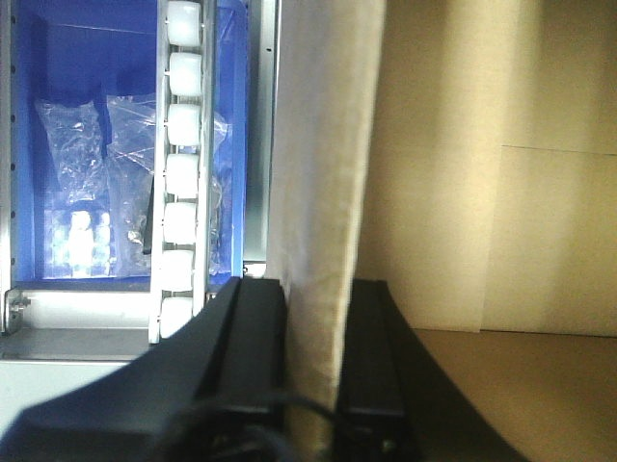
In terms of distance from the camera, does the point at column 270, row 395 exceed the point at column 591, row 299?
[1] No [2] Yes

1

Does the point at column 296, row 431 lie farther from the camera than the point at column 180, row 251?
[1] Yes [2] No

2

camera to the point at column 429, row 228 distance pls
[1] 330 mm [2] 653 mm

1

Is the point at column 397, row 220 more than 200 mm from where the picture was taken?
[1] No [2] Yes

2

